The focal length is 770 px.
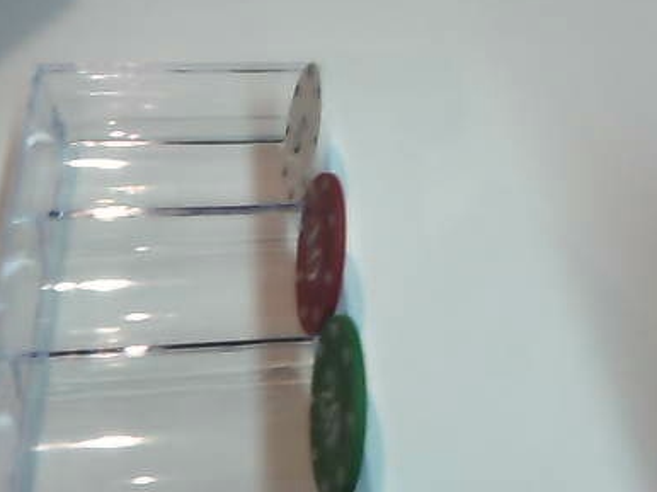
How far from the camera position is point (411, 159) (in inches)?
9.22

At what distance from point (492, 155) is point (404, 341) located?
74 mm

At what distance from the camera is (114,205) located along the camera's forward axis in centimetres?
21.3

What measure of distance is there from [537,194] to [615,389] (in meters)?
0.065

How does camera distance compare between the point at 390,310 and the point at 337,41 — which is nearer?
the point at 390,310

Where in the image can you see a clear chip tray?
(28, 295)

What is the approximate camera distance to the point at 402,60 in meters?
0.263

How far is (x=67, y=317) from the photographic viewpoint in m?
0.191

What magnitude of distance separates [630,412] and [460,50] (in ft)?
0.457

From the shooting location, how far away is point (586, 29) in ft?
0.921

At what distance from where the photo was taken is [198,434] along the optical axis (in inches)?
6.86

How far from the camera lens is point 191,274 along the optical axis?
0.659 ft

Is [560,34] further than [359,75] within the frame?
Yes

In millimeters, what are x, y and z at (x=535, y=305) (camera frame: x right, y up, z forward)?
(55, -16, 203)

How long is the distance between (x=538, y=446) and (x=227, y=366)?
0.076 meters

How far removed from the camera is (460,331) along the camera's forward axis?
19.7 centimetres

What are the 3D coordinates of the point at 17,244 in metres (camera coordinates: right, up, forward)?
(-0.080, 0.000, 0.205)

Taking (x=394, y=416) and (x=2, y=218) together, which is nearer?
(x=394, y=416)
